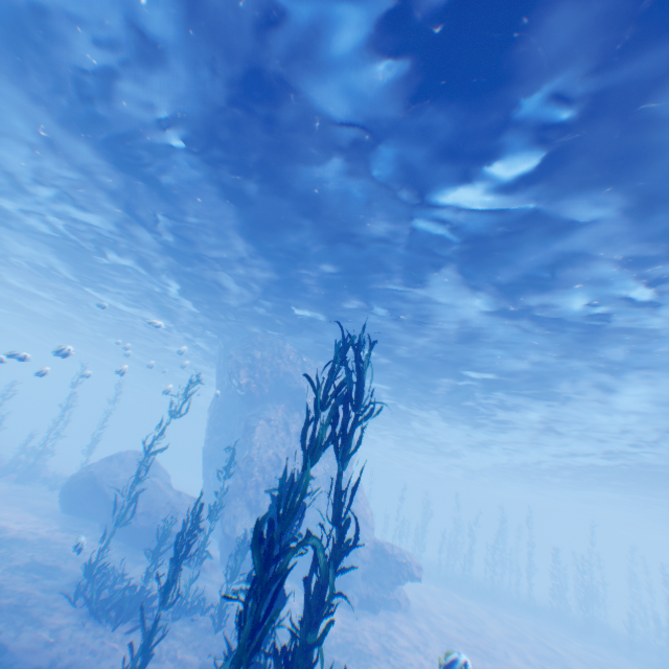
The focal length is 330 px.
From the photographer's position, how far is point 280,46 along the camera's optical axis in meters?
7.05

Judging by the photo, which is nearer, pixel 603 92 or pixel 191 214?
pixel 603 92

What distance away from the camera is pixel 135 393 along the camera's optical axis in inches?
3103

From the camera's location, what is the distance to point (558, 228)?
30.0ft

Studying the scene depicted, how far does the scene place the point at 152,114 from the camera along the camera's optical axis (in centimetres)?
937

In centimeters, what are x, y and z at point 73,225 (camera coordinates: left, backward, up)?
(1251, -1605, 524)

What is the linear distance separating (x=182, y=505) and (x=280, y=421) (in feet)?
21.3

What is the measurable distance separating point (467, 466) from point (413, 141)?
48200 millimetres

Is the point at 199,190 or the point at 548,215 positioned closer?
the point at 548,215

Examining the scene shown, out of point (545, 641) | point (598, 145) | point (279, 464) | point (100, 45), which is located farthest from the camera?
point (545, 641)

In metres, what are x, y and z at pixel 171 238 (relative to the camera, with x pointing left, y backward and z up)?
(7.20, -14.81, 4.24)

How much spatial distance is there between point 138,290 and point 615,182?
23.2 meters

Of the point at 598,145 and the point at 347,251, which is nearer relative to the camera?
the point at 598,145

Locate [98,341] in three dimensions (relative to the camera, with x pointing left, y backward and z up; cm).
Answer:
(2671, -3791, -77)

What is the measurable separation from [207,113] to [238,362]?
1438 cm

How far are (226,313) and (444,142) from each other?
16.1 meters

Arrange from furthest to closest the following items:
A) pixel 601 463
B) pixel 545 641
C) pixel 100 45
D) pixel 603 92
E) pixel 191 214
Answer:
pixel 601 463 > pixel 545 641 > pixel 191 214 > pixel 100 45 > pixel 603 92

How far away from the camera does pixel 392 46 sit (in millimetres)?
6539

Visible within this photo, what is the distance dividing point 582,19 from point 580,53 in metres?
0.52

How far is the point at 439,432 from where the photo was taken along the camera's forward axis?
109 feet

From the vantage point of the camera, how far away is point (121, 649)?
8430mm

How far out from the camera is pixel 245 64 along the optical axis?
7.55 m

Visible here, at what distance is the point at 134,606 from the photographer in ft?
33.3
